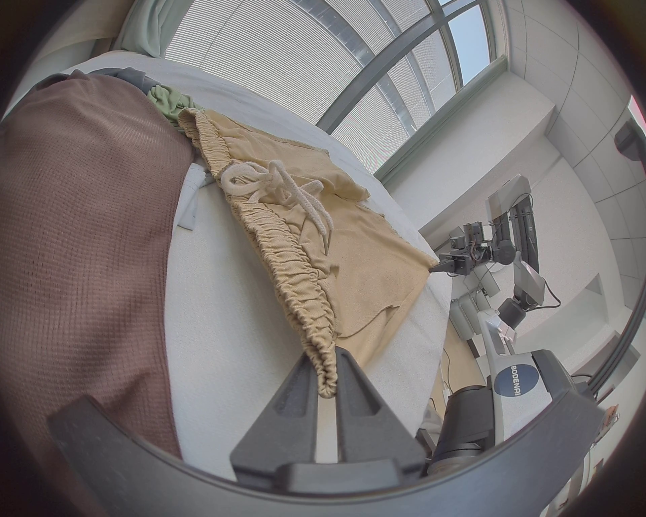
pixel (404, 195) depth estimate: 1.935 m
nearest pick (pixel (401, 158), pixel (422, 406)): pixel (422, 406)
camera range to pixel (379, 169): 1.892 m
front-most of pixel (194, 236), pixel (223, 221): pixel (194, 236)
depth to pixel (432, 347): 0.265 m
